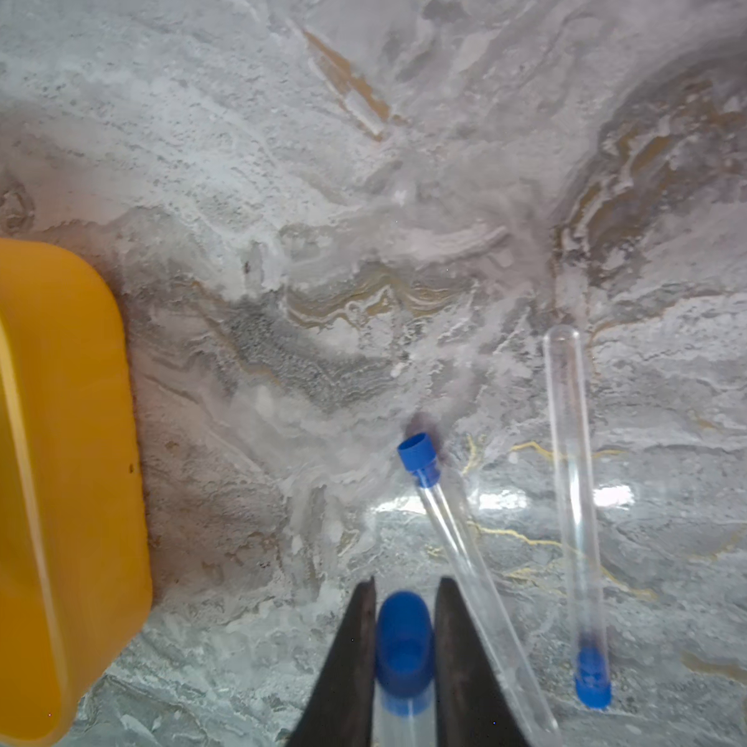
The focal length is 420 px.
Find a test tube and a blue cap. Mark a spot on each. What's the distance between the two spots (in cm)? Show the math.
Test tube: pixel (563, 343), depth ≈ 16.4 cm
Blue cap: pixel (401, 629), depth ≈ 8.6 cm
Difference across the image ≈ 8.7 cm
Depth difference = 16.4 − 8.6 = 7.8 cm
Total distance = √(difference across the image² + depth difference²) = √(8.7² + 7.8²) = 11.7 cm
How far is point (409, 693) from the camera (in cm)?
8.1
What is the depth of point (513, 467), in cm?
18.7
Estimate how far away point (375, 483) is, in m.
0.206
